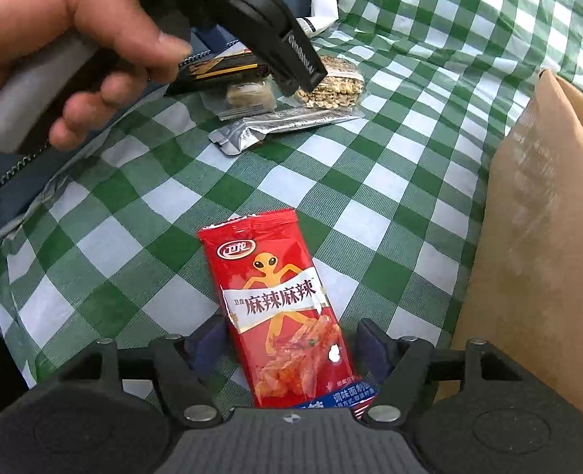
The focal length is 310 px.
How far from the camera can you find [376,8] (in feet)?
1.327

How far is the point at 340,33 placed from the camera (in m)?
0.431

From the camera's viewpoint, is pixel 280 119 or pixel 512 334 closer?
pixel 512 334

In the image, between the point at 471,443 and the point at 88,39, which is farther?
the point at 88,39

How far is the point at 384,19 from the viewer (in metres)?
0.415

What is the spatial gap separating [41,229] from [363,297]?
235mm

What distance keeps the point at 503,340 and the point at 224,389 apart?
139 millimetres

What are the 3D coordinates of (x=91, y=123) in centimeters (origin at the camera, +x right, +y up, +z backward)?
(-9.8, 5.7, -12.3)

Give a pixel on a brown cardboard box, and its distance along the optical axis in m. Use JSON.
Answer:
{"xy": [554, 262], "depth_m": 0.092}

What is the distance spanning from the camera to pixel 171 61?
0.118 metres

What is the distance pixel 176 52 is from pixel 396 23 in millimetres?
461

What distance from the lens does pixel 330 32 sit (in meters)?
0.425

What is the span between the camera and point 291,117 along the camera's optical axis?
0.271m

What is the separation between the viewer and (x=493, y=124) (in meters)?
0.337

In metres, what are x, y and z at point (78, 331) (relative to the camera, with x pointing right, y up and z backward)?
(-0.125, -0.053, -0.145)

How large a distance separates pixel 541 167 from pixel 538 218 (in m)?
0.042

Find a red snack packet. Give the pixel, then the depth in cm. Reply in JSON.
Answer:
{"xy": [279, 304], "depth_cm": 15.9}

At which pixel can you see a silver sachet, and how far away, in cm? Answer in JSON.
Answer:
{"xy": [279, 124], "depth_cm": 25.8}

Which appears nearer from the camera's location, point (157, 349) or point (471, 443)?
point (471, 443)

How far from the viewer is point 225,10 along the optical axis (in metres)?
0.119
